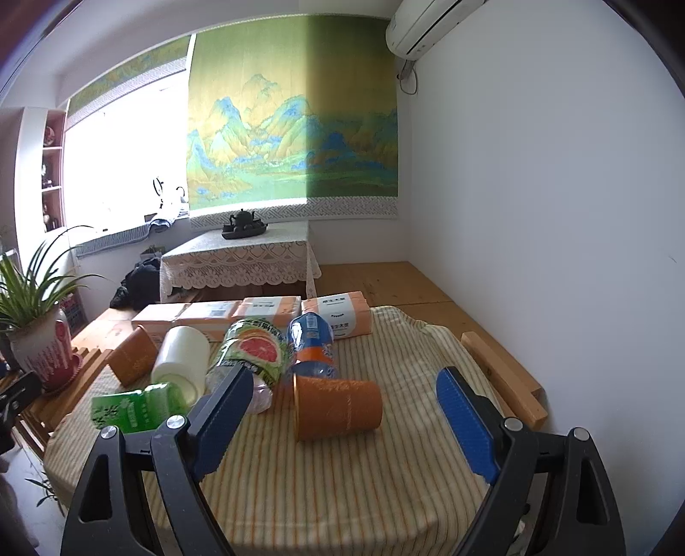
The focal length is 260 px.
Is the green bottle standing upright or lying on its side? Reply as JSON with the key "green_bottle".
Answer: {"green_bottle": "lying on its side"}
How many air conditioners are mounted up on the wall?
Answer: Just one
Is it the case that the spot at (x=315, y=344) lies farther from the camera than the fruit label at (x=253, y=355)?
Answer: yes
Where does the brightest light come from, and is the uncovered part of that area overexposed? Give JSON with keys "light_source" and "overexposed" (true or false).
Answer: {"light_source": "window", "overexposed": true}
